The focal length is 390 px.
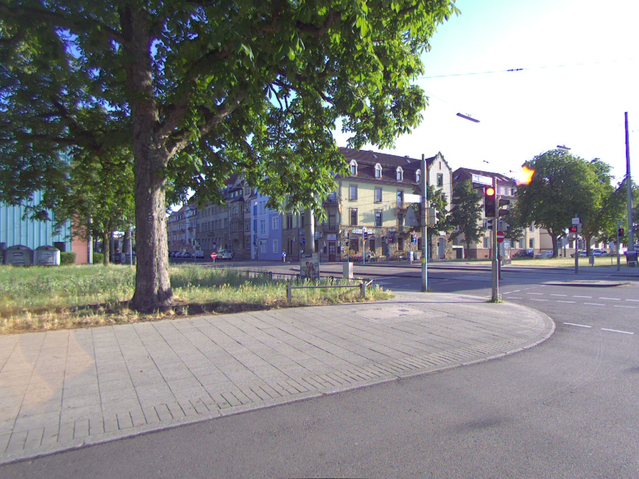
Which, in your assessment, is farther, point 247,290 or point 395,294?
point 395,294

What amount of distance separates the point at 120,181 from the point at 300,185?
565 cm

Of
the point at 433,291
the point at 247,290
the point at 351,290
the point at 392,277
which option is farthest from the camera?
the point at 392,277

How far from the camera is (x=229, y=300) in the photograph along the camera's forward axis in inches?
328

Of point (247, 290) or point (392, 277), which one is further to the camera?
point (392, 277)

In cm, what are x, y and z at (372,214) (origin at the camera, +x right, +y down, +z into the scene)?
(791, -355, 5863)

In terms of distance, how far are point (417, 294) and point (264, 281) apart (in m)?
4.86

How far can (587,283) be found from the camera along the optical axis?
1463cm

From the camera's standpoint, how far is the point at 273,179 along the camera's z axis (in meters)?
12.3

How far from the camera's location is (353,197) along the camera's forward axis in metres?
56.9

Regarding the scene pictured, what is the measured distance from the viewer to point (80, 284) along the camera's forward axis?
13386 mm

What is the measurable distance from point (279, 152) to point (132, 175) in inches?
188

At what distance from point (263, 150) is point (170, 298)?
5.76 meters

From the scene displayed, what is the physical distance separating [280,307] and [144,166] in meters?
3.79

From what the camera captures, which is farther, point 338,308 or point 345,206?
point 345,206

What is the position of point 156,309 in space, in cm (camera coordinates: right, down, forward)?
(-310, 128, 756)

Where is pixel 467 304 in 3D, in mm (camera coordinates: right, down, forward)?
(3580, 1506, 9389)

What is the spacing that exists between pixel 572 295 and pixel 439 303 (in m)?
5.20

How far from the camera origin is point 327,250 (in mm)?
56167

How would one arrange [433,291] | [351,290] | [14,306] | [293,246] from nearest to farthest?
[14,306]
[351,290]
[433,291]
[293,246]

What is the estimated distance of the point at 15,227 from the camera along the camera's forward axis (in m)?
38.2

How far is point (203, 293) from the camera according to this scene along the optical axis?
30.9ft

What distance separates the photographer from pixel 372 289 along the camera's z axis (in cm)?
1143
